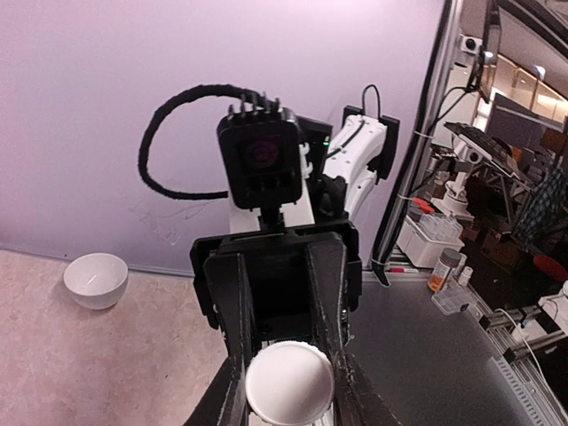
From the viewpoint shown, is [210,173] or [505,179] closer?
[210,173]

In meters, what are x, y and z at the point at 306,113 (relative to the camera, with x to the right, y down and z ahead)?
(0.041, -0.191, 0.577)

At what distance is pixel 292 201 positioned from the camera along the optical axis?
0.499 feet

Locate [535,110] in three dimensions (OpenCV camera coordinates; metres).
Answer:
(3.524, -1.450, 3.259)

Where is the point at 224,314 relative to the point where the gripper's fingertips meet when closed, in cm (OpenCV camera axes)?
(-2.8, -0.6, 3.7)

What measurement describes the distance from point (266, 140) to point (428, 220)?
2.560 feet

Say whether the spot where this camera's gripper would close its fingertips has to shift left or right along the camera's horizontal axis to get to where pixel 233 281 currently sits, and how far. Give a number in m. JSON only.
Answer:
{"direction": "left", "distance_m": 0.025}

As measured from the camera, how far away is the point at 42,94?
0.463 meters

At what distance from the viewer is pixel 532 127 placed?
2764 millimetres

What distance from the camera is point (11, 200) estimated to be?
0.543 metres

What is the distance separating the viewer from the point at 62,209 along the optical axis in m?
0.579

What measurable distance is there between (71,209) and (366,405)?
2.352 feet

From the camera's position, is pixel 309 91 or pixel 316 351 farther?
pixel 309 91

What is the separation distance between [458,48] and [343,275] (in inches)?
24.76

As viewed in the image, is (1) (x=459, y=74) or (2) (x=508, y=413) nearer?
(2) (x=508, y=413)

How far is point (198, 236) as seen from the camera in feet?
2.169

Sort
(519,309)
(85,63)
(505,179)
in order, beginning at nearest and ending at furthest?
(85,63) → (519,309) → (505,179)

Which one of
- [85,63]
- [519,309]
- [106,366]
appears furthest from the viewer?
[519,309]

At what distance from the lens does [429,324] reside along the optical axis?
60.2 centimetres

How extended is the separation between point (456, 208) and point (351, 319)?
2.724 ft

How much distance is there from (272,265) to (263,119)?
0.259 feet

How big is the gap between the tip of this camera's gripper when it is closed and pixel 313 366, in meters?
0.009

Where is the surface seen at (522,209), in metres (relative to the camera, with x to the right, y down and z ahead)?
(2.451, -0.047, 2.603)

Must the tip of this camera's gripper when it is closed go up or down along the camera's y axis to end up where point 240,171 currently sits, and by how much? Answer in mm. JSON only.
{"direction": "up", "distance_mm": 69}

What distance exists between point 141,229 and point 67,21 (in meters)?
0.464

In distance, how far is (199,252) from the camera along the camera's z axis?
6.76 inches

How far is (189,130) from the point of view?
557mm
